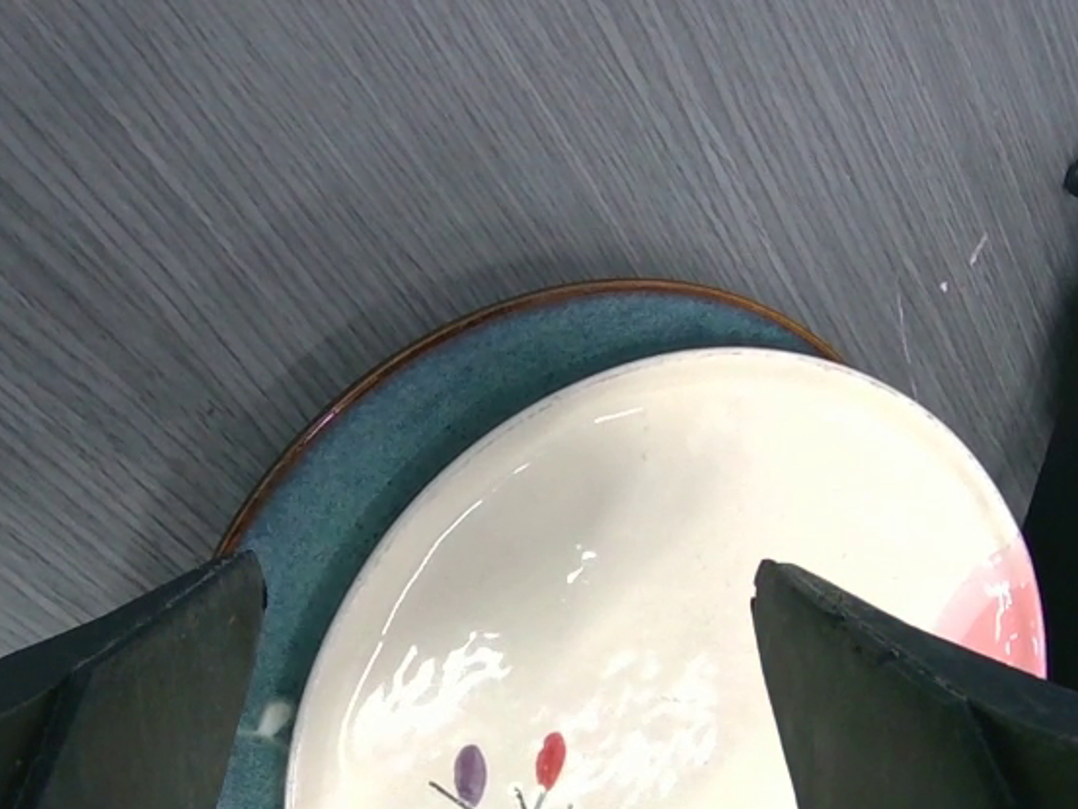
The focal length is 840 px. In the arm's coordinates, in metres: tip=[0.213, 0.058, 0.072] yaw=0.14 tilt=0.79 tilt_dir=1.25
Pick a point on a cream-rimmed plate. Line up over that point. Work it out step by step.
Cream-rimmed plate: pixel (540, 784)
Going straight down, the gripper lands at: (438, 529)
Gap right in the image ~ 0.024 m
Gap up in the image ~ -0.065 m
Image right, in the arm's axes = (cos(yaw), sin(yaw)) = (cos(0.14), sin(0.14)) = (0.990, 0.140)
Image up, in the arm's axes = (-sin(yaw), cos(yaw)) = (-0.140, 0.990)
Move = gap right * image right + gap up * image up = 0.024 * (0.990, 0.140) + (-0.065) * (-0.140, 0.990) = (0.033, -0.061) m
Target = tip + move = (0.213, 0.058) + (0.033, -0.061) = (0.246, -0.003) m
Length of the move = sqrt(0.033**2 + (-0.061)**2) = 0.069 m
Already lined up (within 0.02 m)? 0.069 >= 0.02, so no
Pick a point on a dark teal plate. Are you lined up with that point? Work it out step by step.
Dark teal plate: pixel (564, 332)
Going straight down, the gripper lands at: (438, 529)
Gap right in the image ~ 0.030 m
Gap up in the image ~ 0.041 m
Image right, in the arm's axes = (cos(yaw), sin(yaw)) = (cos(0.14), sin(0.14)) = (0.990, 0.140)
Image up, in the arm's axes = (-sin(yaw), cos(yaw)) = (-0.140, 0.990)
Move = gap right * image right + gap up * image up = 0.030 * (0.990, 0.140) + 0.041 * (-0.140, 0.990) = (0.024, 0.045) m
Target = tip + move = (0.213, 0.058) + (0.024, 0.045) = (0.237, 0.103) m
Length of the move = sqrt(0.024**2 + 0.045**2) = 0.051 m
Lined up (within 0.02 m)? 0.051 >= 0.02, so no
